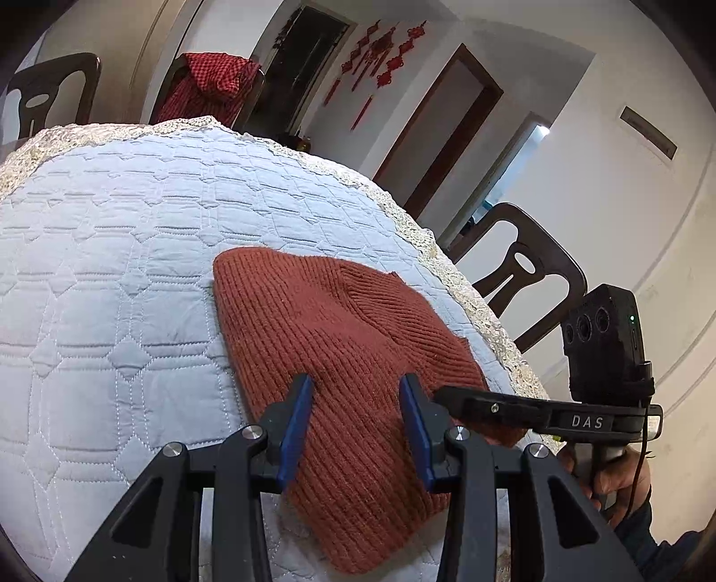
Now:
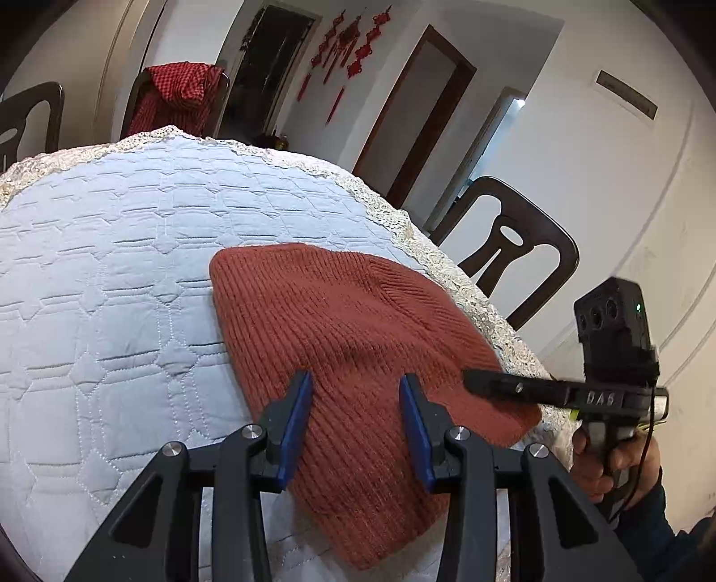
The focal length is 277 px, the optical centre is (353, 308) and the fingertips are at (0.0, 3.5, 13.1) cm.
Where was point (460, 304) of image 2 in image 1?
[477, 325]
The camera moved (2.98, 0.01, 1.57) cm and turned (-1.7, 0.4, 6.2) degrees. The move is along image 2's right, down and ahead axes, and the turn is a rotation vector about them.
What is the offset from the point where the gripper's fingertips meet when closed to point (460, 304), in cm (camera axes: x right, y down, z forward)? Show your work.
Match in image 1: (477, 325)
Lens distortion: too large to triangulate
Depth ≈ 32.7 cm
Right of the camera ≈ 13.3 cm
Down from the camera ≈ -0.4 cm
Offset = (right, down, depth) - fingertips = (13.3, -0.4, 32.7) - (0.0, 3.5, 13.1) = (13.3, -3.9, 19.6) cm
If I closed now, would that point be between the fingertips? no
